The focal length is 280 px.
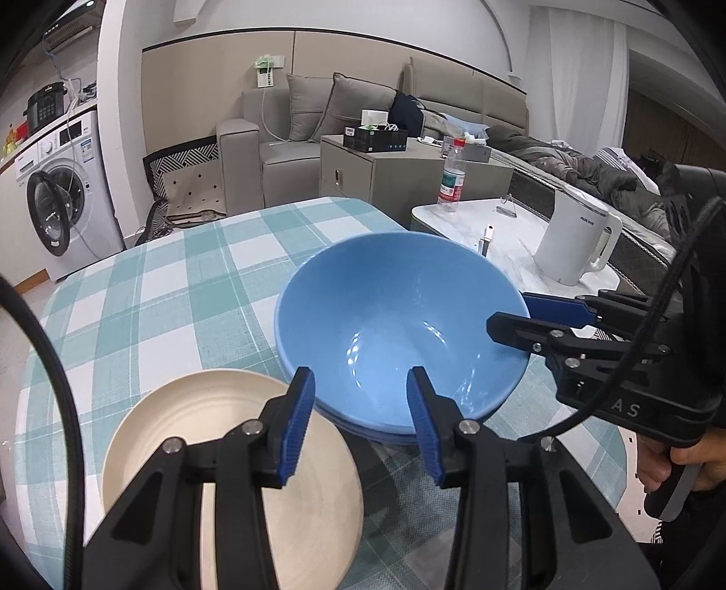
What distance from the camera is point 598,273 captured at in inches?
25.98

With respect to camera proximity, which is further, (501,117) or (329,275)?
(501,117)

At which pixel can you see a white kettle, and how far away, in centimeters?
[574, 241], 50.8 centimeters

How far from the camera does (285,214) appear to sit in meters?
0.488

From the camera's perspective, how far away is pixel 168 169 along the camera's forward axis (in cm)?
139.9

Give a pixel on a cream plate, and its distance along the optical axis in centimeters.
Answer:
[217,408], 20.0 centimeters

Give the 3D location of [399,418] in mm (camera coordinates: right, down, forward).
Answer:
(26, 78, 175)

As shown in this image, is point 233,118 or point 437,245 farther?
point 233,118

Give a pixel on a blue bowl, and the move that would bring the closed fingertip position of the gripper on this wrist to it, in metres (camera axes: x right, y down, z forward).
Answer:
(390, 318), offset (0.026, -0.020, 0.107)

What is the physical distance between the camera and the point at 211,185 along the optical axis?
1.661 m

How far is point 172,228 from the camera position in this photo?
1312 mm

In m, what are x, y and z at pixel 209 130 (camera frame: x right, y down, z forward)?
(-1.007, -1.146, 1.398)

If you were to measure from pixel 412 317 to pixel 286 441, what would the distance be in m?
0.178

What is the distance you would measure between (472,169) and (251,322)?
3.106 ft

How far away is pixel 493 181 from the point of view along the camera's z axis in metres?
0.978

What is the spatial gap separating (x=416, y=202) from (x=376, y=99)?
927 mm

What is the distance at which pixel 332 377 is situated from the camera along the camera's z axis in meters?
0.182

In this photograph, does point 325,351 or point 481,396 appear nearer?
point 481,396

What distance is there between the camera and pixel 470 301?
21.2cm

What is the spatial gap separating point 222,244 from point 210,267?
0.204 feet
